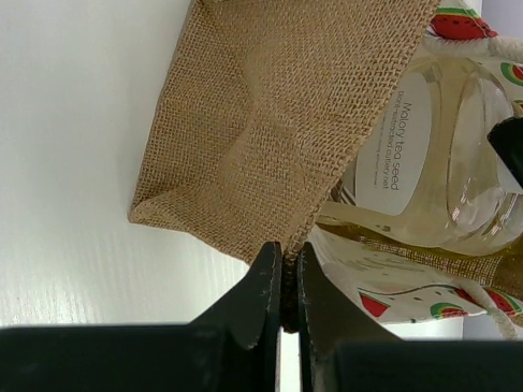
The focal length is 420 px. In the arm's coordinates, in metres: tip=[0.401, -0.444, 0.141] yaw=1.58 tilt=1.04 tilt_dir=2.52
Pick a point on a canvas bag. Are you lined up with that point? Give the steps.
Canvas bag: at (290, 61)
Spot straight below the gripper: (230, 240)
Offset right in the image ≈ 0.019 m
Offset up in the image ≈ 0.072 m
Image right, in the arm's axes = (cos(yaw), sin(yaw)) = (cos(1.58), sin(1.58)) = (-0.009, 1.000)
Image up, in the arm's axes = (-sin(yaw), cos(yaw)) = (-1.000, -0.009)
Move = offset right × image right + offset up × image up = 0.019 × (-0.009, 1.000) + 0.072 × (-1.000, -0.009) = (-0.072, 0.018) m
Goal = tip + move = (0.401, -0.444) + (-0.072, 0.018) = (0.329, -0.426) m
Length of the move = √((-0.072)² + 0.018²) = 0.074 m
Lined up (within 0.02 m)? 0.074 ≥ 0.02, so no
